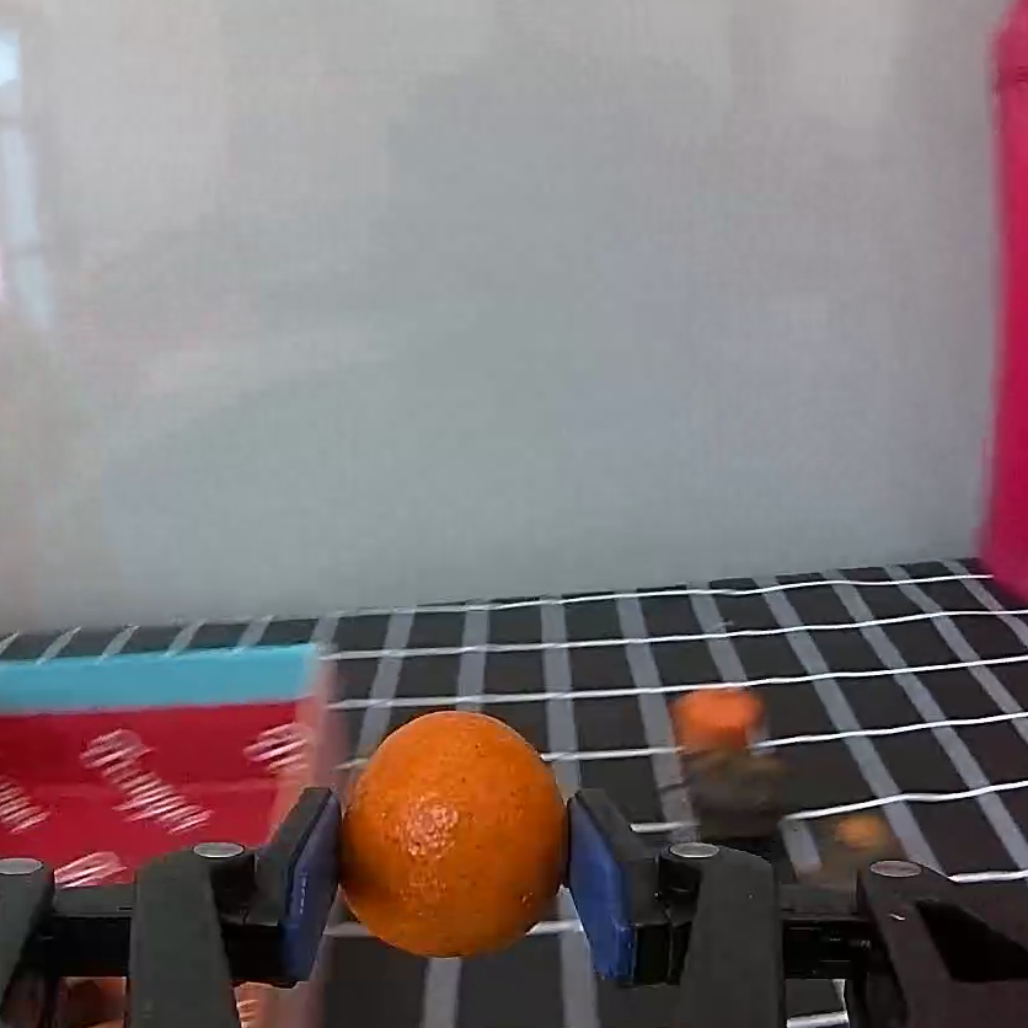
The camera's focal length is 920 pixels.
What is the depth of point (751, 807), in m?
0.281
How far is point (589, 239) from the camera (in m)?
0.461
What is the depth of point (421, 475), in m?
0.513
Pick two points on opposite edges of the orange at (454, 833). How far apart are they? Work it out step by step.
True size ≈ 3.8 cm
Endpoints: (454, 711), (454, 957)
Apparent size = 957 − 711 = 246 px
